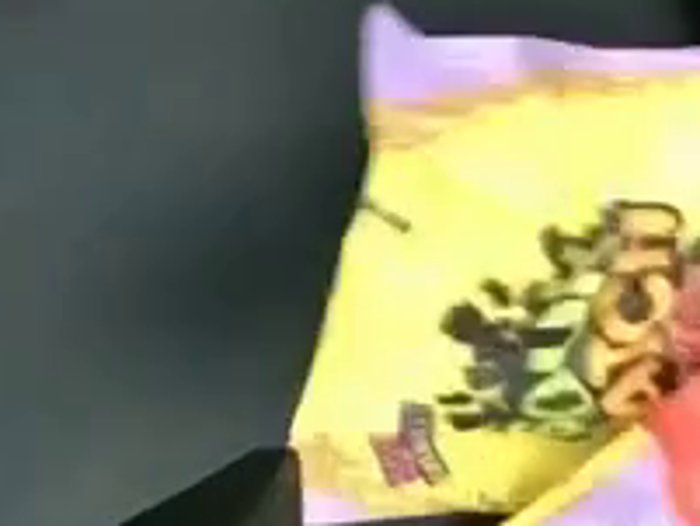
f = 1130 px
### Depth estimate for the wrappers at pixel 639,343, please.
Approx. 0.129 m

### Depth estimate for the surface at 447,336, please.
Approx. 0.133 m

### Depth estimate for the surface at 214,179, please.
Approx. 0.148 m

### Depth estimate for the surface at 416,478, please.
Approx. 0.142 m

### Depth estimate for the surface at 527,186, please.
Approx. 0.128 m

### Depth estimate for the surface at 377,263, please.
Approx. 0.134 m

